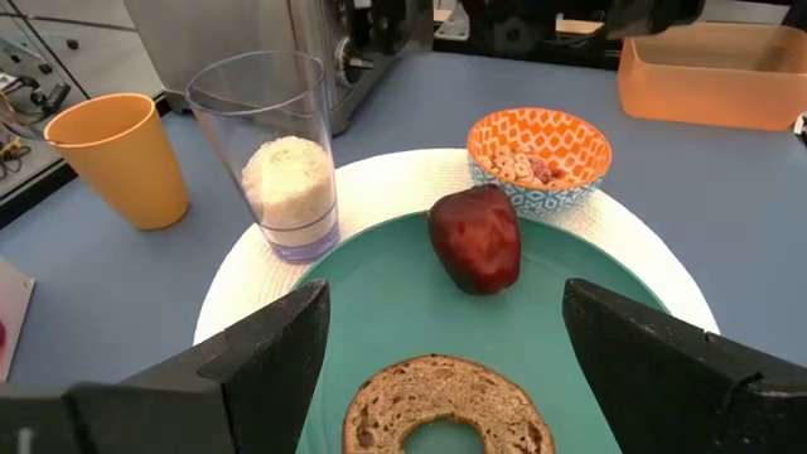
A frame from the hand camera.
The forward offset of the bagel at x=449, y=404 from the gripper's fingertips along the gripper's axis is 0.085 m.
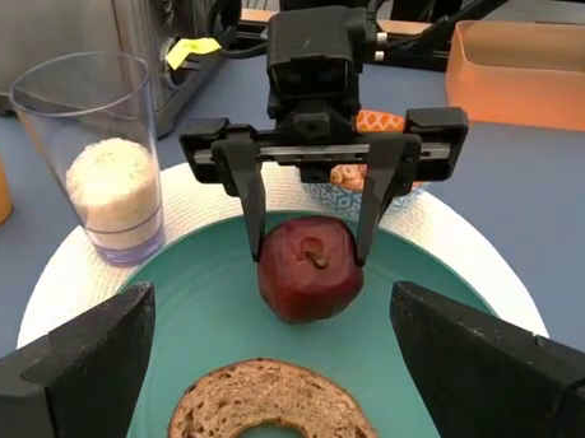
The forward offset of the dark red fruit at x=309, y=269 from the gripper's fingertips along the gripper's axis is 0.119 m.
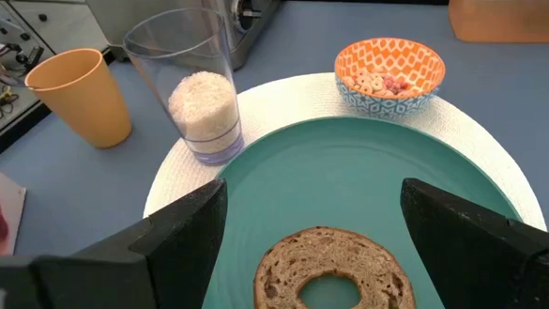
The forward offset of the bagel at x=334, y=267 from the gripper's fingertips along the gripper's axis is 0.083 m.
